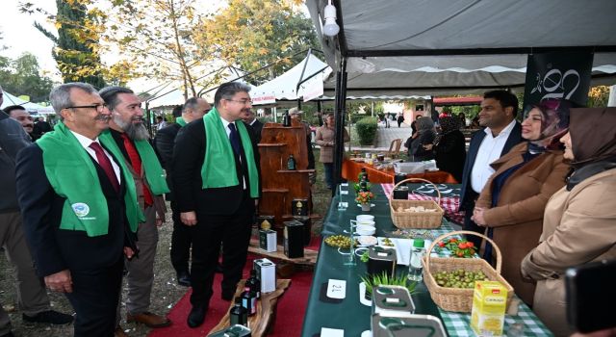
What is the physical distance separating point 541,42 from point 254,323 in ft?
11.9

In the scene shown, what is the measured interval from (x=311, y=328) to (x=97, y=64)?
23.7ft

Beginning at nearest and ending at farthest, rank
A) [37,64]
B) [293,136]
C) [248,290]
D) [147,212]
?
[248,290], [147,212], [293,136], [37,64]

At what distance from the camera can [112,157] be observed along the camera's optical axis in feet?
7.01

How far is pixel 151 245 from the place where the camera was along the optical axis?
9.14 feet

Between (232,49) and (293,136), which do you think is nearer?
(293,136)

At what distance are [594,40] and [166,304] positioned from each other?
4.73 m

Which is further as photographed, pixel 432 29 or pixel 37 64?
pixel 37 64

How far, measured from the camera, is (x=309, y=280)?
3.67m

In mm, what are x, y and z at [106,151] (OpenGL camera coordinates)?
(-1262, 105, -2148)

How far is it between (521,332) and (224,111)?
240 centimetres

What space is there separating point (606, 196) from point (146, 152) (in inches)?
113

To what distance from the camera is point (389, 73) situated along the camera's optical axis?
6.51 metres

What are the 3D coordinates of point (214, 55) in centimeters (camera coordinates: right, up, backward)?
(-209, 252, -765)

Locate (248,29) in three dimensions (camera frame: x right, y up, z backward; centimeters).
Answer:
(-143, 337, -831)

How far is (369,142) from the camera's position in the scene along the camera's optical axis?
19.1 m

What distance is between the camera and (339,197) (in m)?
3.60

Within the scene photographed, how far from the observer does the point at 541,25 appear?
2861 millimetres

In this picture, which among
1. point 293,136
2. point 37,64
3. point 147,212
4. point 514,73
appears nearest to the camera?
point 147,212

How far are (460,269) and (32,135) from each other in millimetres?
8252

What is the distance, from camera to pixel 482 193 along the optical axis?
8.15ft

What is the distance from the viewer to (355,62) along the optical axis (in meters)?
3.82

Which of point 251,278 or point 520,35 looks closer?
point 251,278
